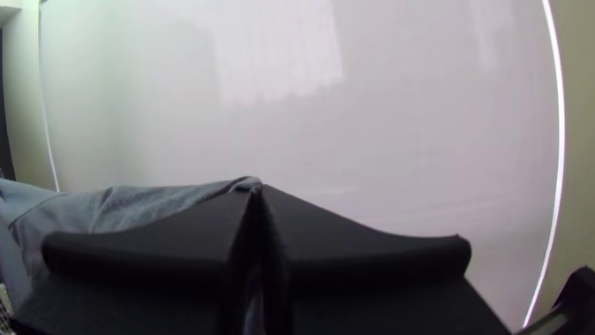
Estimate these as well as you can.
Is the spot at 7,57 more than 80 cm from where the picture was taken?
Yes.
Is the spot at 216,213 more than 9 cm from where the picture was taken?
No.
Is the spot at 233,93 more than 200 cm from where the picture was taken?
No.
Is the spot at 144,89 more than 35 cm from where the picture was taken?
Yes.
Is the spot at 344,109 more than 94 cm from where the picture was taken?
No.
